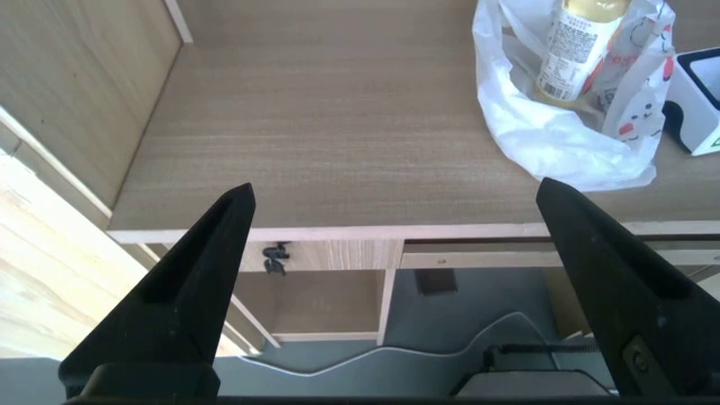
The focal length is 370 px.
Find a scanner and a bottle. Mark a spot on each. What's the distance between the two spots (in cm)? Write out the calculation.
Scanner: pixel (698, 113), depth ~ 40.4 cm
Bottle: pixel (579, 45), depth ~ 40.0 cm
Difference across the image ~ 15.0 cm
Depth difference = 40.4 - 40.0 = 0.4 cm
Straight-line distance = sqrt(difference across the image**2 + depth difference**2) = sqrt(15.0**2 + 0.4**2) = 15.0 cm
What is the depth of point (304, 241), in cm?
38.3
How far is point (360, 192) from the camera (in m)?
0.393
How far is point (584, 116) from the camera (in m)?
0.452
